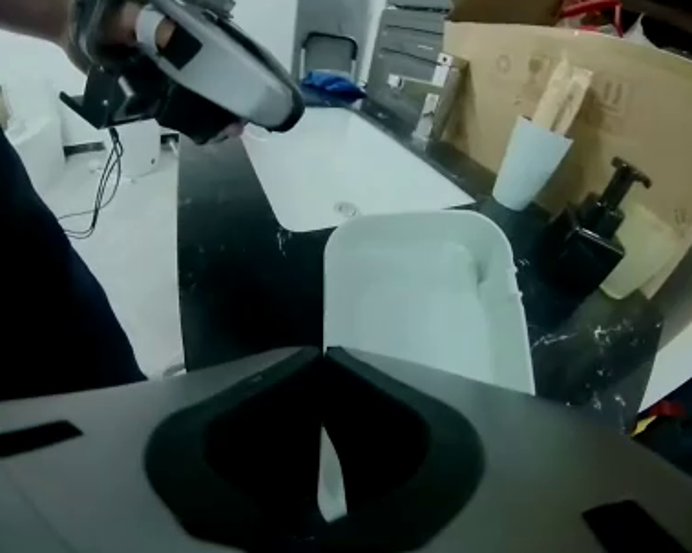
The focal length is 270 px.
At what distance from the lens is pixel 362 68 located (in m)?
2.000

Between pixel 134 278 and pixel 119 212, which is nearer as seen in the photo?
pixel 134 278

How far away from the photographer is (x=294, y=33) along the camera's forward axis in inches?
62.72

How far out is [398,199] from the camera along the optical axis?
0.323m

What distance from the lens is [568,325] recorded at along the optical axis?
22.4 cm

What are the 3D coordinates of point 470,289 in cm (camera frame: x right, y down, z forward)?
(5.9, 0.8, 12.9)

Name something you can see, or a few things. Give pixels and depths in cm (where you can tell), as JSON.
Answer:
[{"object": "soap dish", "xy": [422, 291], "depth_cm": 12.6}, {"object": "dark soap dispenser", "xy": [594, 229]}]

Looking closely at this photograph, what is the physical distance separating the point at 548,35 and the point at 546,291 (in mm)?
345

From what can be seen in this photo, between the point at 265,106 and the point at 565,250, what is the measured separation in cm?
28.9

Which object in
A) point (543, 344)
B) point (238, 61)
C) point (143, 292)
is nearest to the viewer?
point (238, 61)

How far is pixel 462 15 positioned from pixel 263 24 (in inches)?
78.99

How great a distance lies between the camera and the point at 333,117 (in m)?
0.519

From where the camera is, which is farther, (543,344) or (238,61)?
(543,344)

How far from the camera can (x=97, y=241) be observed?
1.144 metres

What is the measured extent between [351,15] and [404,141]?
218.6 centimetres

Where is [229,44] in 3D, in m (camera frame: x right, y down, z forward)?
(-0.059, -0.113, 0.099)

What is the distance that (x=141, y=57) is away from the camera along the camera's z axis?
0.120 meters

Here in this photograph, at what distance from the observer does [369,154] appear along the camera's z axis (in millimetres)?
419
